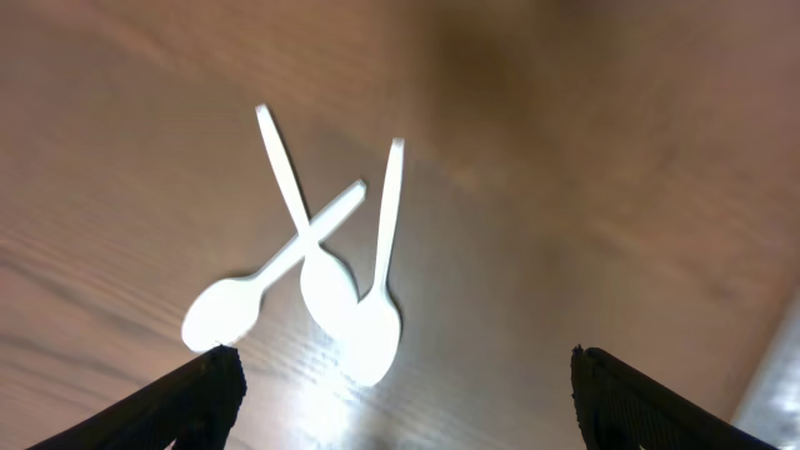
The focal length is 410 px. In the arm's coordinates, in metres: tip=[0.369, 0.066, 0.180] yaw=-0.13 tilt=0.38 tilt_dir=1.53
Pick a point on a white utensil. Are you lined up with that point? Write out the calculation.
White utensil: at (220, 319)
Where the gripper would land: (411, 252)
Gap right in the picture ≈ -0.137 m
Gap up in the picture ≈ -0.050 m
Picture right, in the arm's axes = (cos(yaw), sin(yaw)) = (cos(-0.13), sin(-0.13)) = (0.992, -0.130)
Picture up, in the arm's axes = (-sin(yaw), cos(yaw)) = (0.130, 0.992)
Move = gap right · picture right + gap up · picture up = -0.137 · (0.992, -0.130) + (-0.050) · (0.130, 0.992) = (-0.142, -0.032) m
Target = tip + move = (0.369, 0.066) + (-0.142, -0.032) = (0.227, 0.034) m
Distance to move = √((-0.142)² + (-0.032)²) = 0.146 m
Lined up (within 0.02 m)? 0.146 ≥ 0.02, so no
